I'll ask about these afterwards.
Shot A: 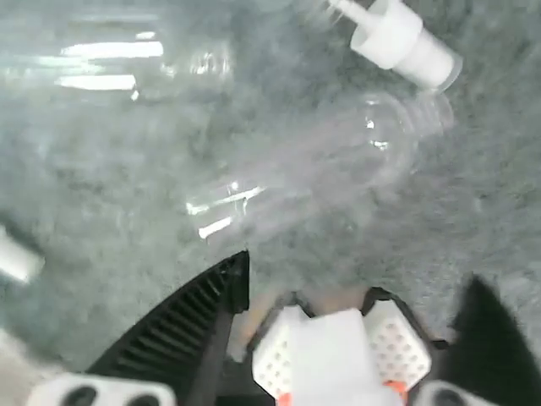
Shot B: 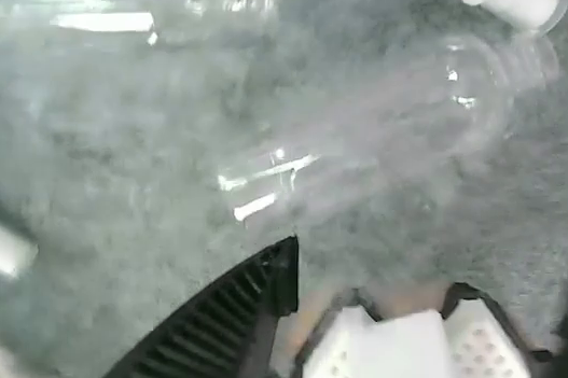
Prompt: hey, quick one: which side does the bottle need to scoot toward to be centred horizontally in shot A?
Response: left

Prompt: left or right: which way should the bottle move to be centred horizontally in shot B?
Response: left

